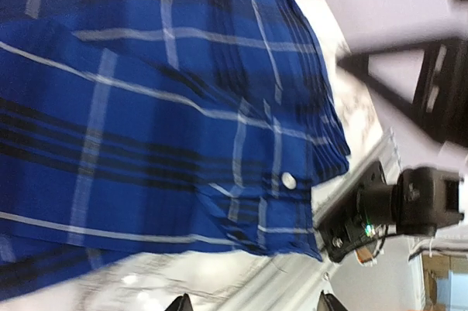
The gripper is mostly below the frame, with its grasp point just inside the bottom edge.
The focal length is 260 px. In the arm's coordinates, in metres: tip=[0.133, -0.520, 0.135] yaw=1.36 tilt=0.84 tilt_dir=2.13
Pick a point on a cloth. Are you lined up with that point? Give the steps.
Cloth: pixel (163, 104)
Spot straight below the gripper: (158, 257)
Error right in the picture ≈ -0.005 m
Error up in the picture ≈ 0.117 m
Picture right, in the arm's axes = (cos(yaw), sin(yaw)) = (cos(1.36), sin(1.36)) = (0.209, 0.978)
Picture up, in the arm's axes = (-sin(yaw), cos(yaw)) = (-0.978, 0.209)
Move = error right × picture right + error up × picture up = -0.005 × (0.209, 0.978) + 0.117 × (-0.978, 0.209) = (-0.115, 0.020) m
Target = tip + move = (0.133, -0.520) + (-0.115, 0.020) = (0.018, -0.500) m
Length of the move = √((-0.115)² + 0.020²) = 0.117 m
Lined up (within 0.02 m)? 0.117 ≥ 0.02, so no
